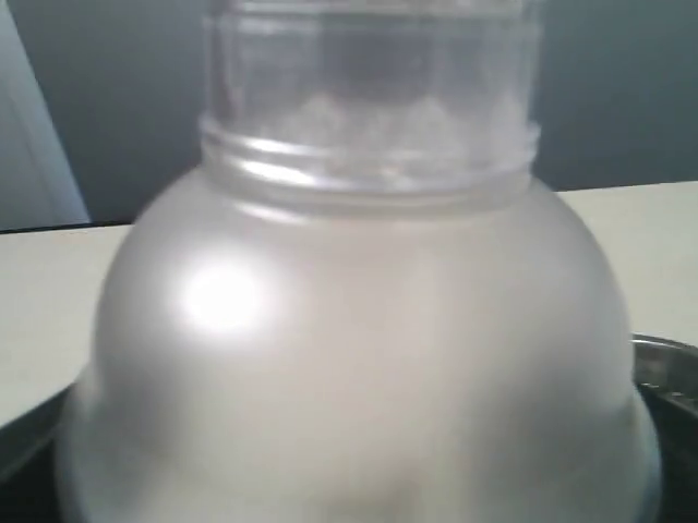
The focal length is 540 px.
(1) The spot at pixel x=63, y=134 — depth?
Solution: 868mm.
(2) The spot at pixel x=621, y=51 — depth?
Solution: 833mm.
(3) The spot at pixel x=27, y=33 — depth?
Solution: 783mm.
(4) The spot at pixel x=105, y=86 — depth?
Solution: 829mm.
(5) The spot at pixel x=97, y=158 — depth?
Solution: 889mm.
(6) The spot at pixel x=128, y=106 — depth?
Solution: 846mm.
